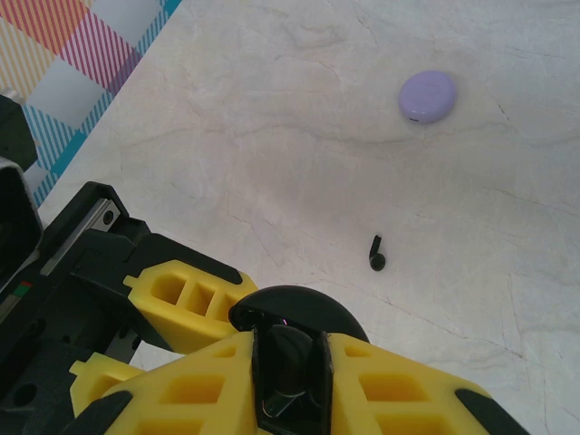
Find the real distance, not the image one, between the black earbud at (292, 358) and the spot at (143, 378). (in cm)
Roughly 3.5 cm.

I'd like to know the distance between the spot at (297, 28) and the closed lavender case at (426, 95). (in cm)
Roughly 20.7 cm.

Camera distance of the spot at (297, 28) (cm)?
Roughly 44.1 cm.

How far back from the lens is the closed lavender case at (426, 95) (cm)?
Roughly 32.1 cm.

What's the range from the camera to the black earbud at (292, 358) (cm)?
Roughly 8.7 cm.

how far the spot at (386, 242) from the spot at (88, 252)
(in cm)
Roughly 25.0 cm.

Guess how far the spot at (302, 166) is from the lens. (in cm)
Roughly 37.8 cm.

